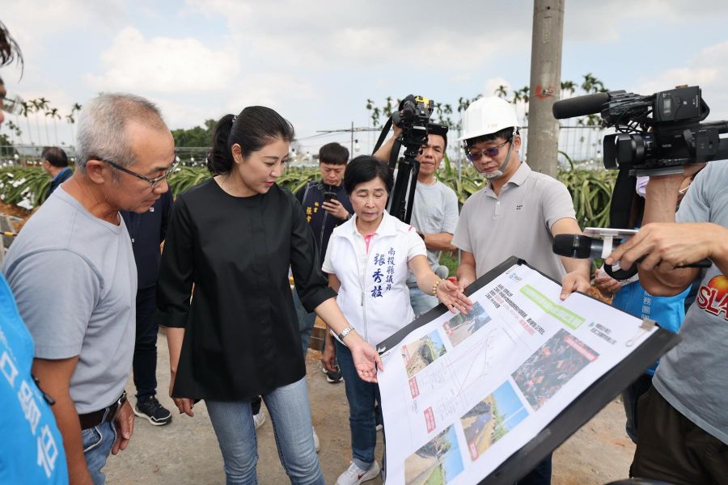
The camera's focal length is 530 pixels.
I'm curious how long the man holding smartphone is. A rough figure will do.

1.6 metres

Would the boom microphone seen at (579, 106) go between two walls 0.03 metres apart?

No

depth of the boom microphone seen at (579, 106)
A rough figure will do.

1.5 metres

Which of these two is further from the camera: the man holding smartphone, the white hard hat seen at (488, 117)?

The man holding smartphone

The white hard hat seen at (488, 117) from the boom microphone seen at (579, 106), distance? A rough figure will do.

0.8 metres

